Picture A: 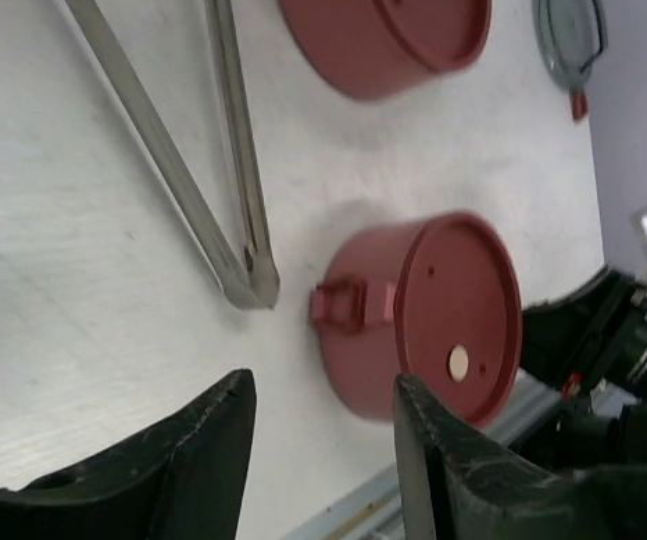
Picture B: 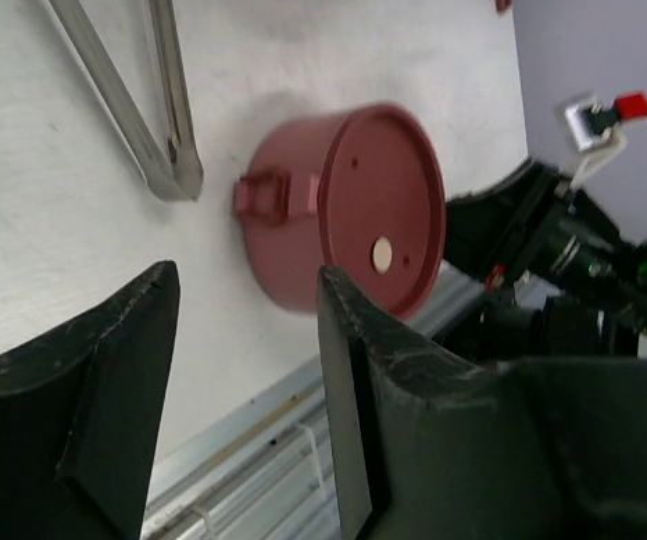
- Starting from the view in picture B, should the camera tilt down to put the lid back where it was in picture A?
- no
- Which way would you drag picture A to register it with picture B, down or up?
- up
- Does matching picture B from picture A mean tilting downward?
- yes
